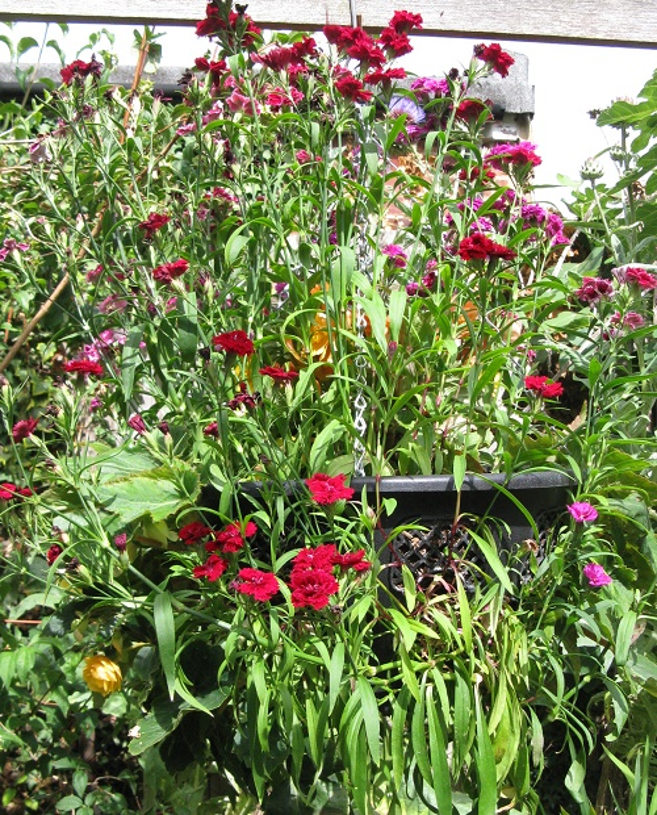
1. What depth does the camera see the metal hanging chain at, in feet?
Roughly 4.7 feet from the viewpoint.
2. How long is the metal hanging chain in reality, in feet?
It comes to about 1.4 feet.
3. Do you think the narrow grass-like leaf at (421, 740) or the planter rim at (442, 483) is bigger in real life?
Looks like the planter rim.
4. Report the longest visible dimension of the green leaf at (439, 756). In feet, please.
Looks like 0.3 feet.
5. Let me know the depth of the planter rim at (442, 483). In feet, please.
It's about 4.1 feet away.
